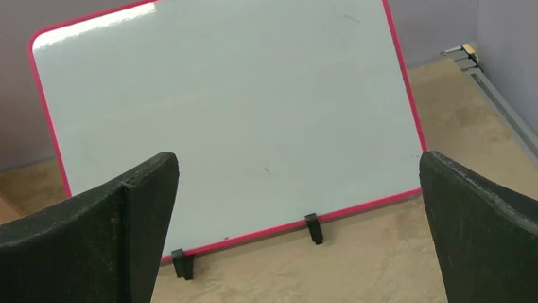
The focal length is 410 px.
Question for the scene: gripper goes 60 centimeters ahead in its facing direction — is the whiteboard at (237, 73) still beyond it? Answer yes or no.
no

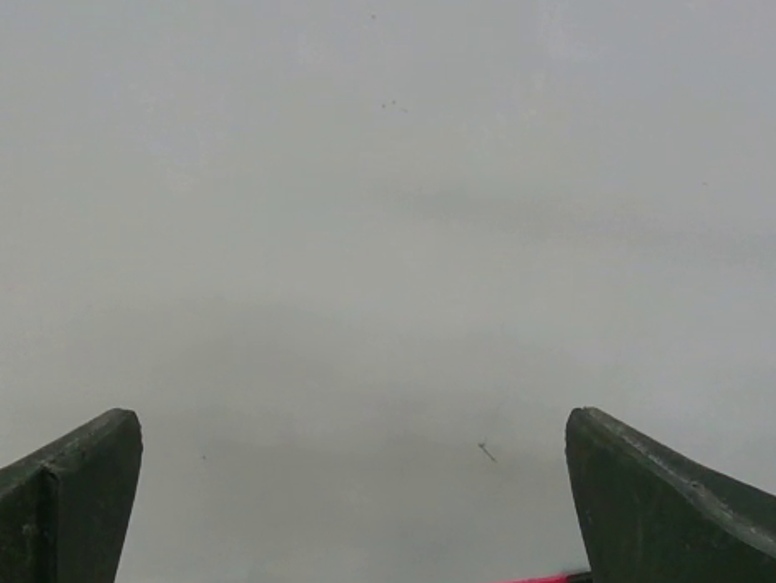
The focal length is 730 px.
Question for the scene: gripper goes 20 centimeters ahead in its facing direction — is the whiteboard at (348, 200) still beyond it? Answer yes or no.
no

